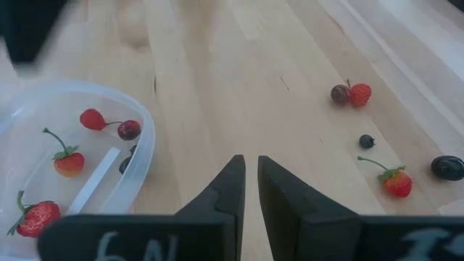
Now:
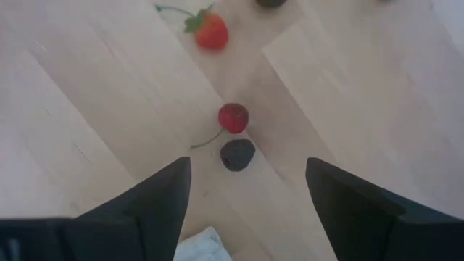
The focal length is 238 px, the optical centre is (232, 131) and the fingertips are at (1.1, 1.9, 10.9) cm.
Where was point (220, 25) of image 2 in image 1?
[409, 181]
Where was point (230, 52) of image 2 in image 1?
[408, 202]
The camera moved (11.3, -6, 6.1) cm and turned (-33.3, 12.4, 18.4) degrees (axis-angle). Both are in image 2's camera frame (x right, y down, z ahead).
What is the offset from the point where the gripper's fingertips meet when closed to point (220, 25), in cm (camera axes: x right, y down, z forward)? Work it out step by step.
Same point in image 1: (409, 181)
Lens distortion: small
Corrected for the turn = (409, 181) rotated by (33.3, -12.4, -18.4) degrees = (338, -10)
Parallax in x = 338 − 220 = 118 px
Pixels from centre = 338 − 232 = 106 px
Depth = (focal length × move right − pixels from centre × move ahead) ÷ parallax = (238 × 11.3 − 106 × 6.1) ÷ 118 = (2689.4 − 646.6) ÷ 118 = 2042.8 ÷ 118 = 17.3 cm
Right of the camera = (x − centre x) × depth ÷ focal length = (220 − 232) × 17.3 ÷ 238 = -0.9 cm
Down from the camera = (y − centre y) × depth ÷ focal length = (25 − 131) × 17.3 ÷ 238 = -7.7 cm
Offset = (right, down, depth) − fingertips = (-0.9, -7.7, 17.3) − (1.1, 1.9, 10.9) = (-2.0, -9.6, 6.4) cm
Between the fingers? no
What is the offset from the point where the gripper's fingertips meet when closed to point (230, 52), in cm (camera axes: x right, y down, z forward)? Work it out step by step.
Same point in image 1: (408, 202)
Lens distortion: small
Corrected for the turn = (408, 202) rotated by (33.3, -12.4, -18.4) degrees = (336, 13)
Parallax in x = 336 − 230 = 106 px
Pixels from centre = 336 − 232 = 104 px
Depth = (focal length × move right − pixels from centre × move ahead) ÷ parallax = (238 × 11.3 − 104 × 6.1) ÷ 106 = (2689.4 − 634.4) ÷ 106 = 2055 ÷ 106 = 19.4 cm
Right of the camera = (x − centre x) × depth ÷ focal length = (230 − 232) × 19.4 ÷ 238 = -0.2 cm
Down from the camera = (y − centre y) × depth ÷ focal length = (52 − 131) × 19.4 ÷ 238 = -6.4 cm
Offset = (right, down, depth) − fingertips = (-0.2, -6.4, 19.4) − (1.1, 1.9, 10.9) = (-1.3, -8.3, 8.5) cm
Between the fingers? no
